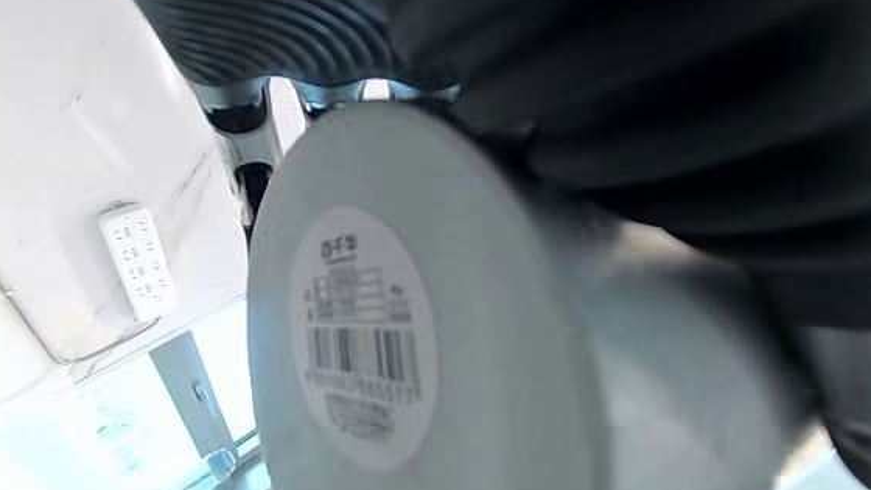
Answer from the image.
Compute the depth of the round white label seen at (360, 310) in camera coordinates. 7.6 cm
